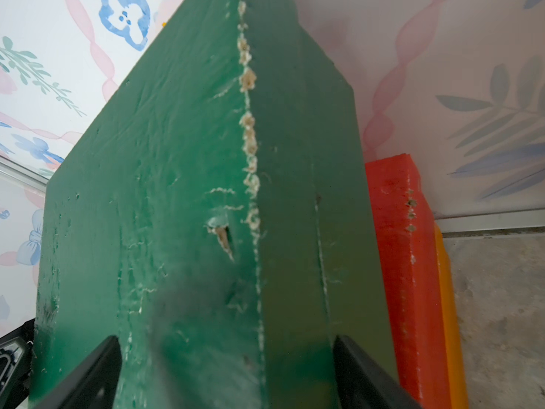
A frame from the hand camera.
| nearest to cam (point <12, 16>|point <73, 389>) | point <73, 389> |
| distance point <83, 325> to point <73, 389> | 109 mm |
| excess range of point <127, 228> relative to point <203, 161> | 42 mm |
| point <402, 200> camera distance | 213 mm |
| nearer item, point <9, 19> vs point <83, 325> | point <83, 325> |
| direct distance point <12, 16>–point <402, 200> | 449 mm |
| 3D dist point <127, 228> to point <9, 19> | 332 mm |
